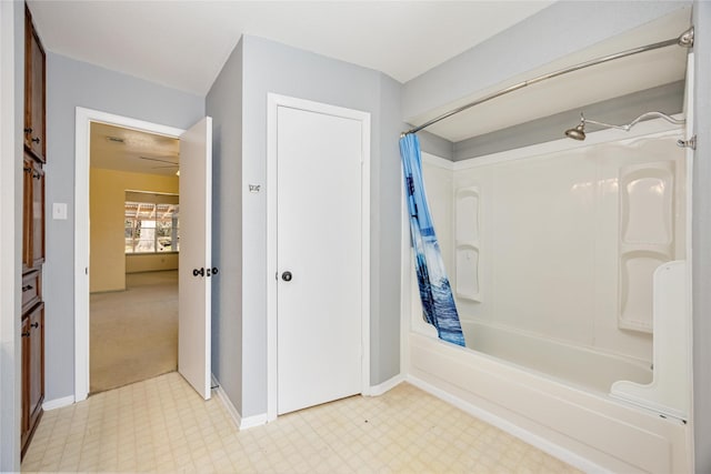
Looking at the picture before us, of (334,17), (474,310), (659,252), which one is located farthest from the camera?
(474,310)

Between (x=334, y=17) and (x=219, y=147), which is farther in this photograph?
(x=219, y=147)

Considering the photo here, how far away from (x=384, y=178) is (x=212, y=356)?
197cm

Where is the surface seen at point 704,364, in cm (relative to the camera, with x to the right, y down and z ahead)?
(120, 44, 106)

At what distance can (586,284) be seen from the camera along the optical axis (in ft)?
7.99

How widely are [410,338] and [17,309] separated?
2.26 metres

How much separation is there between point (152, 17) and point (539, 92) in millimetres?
2455

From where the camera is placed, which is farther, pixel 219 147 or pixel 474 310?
pixel 474 310

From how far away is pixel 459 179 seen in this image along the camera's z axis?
10.7 ft

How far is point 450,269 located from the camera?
3.27 meters

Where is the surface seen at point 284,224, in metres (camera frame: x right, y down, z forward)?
(-0.46, -0.08, 2.01)

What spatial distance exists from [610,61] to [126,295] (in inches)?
281

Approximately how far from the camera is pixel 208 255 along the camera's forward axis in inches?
84.8

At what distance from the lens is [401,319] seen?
249 centimetres

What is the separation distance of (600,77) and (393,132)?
4.38ft

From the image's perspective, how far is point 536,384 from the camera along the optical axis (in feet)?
5.68

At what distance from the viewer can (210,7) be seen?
1.67m

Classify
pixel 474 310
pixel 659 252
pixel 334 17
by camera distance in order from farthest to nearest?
pixel 474 310 → pixel 659 252 → pixel 334 17

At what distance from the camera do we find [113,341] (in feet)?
10.9

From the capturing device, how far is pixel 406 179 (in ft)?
8.04

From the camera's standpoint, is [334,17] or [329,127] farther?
[329,127]

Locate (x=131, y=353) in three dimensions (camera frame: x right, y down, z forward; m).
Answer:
(-2.16, 1.13, 2.99)

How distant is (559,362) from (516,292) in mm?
635
